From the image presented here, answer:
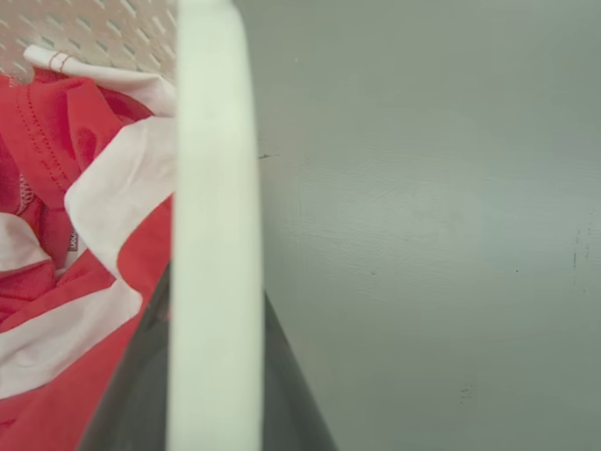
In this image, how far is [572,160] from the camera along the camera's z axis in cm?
34.5

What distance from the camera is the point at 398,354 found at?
31.6cm

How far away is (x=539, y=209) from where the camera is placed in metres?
0.331

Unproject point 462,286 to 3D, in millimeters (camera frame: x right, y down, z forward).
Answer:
(112, 43, 321)

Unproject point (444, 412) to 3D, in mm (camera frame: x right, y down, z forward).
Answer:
(100, 131, 311)

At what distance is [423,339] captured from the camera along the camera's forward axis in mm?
318

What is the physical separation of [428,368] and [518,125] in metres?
0.188

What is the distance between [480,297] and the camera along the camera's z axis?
0.320 meters

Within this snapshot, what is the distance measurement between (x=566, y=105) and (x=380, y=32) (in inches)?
5.72

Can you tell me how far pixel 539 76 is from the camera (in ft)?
1.161

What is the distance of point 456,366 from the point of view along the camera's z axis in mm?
316

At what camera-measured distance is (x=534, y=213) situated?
1.081 ft

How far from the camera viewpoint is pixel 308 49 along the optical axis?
0.332 m

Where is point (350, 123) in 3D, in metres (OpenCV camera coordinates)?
(0.034, -0.072, 0.322)
